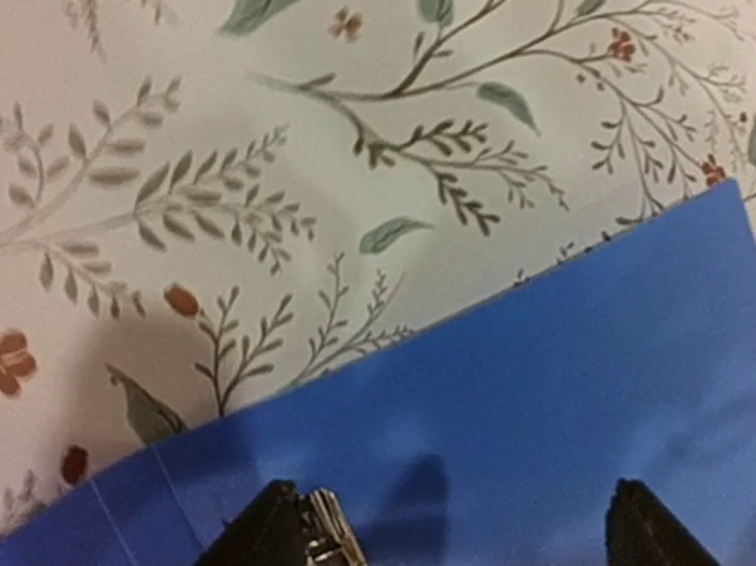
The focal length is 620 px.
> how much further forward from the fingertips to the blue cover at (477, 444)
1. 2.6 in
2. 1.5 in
1
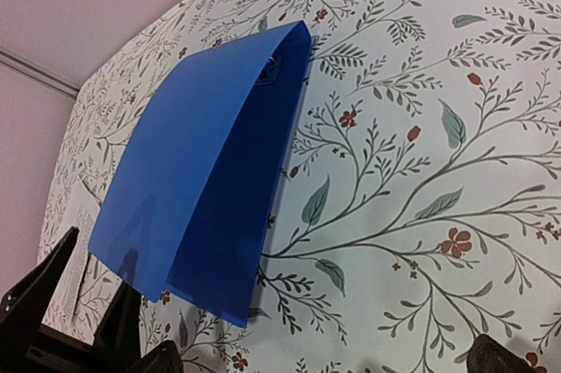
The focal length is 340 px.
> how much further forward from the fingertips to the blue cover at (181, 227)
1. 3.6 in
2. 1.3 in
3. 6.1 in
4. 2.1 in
1
